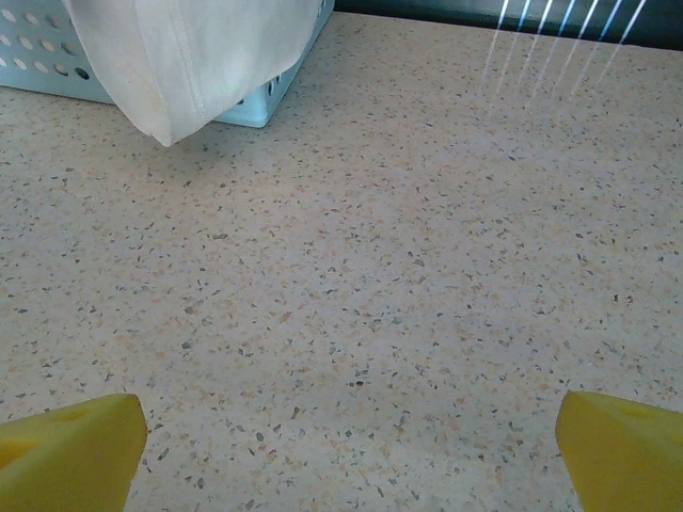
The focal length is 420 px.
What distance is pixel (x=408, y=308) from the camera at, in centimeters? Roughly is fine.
I'd say 19 cm.

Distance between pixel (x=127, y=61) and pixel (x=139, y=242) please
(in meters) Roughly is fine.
~0.09 m

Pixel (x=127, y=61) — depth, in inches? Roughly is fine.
Estimated at 8 in.

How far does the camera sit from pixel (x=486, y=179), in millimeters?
245 mm.

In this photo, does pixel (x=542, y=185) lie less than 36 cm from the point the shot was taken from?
yes

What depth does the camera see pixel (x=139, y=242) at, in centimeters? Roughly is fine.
I'd say 21 cm.

